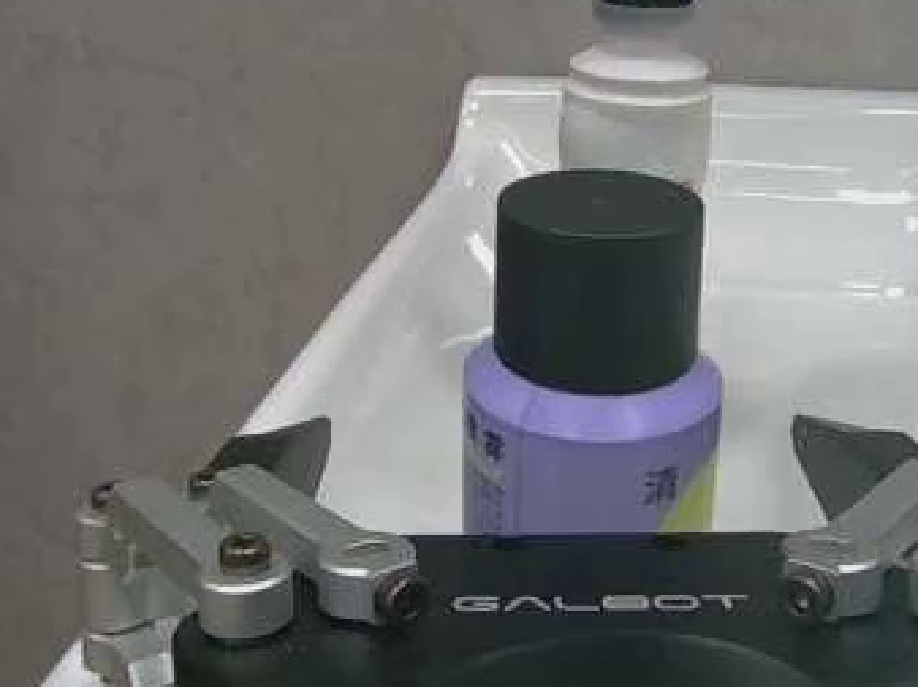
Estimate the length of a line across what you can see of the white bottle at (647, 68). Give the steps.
True size ≈ 3.5 cm
Opposite edges: (571, 62), (706, 74)
Size in pixels = √((706 - 571)² + (74 - 62)²) = 136 px
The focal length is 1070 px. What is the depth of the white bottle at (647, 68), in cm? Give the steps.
Distance = focal length × true size / size in pixels = 1070 × 3.5 / 136 = 27.5 cm
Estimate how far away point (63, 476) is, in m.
0.664
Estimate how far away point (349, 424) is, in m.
0.295
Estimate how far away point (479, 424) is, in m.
0.168
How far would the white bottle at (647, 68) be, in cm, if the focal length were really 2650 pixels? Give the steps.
Distance = focal length × true size / size in pixels = 2650 × 3.5 / 136 = 68.2 cm
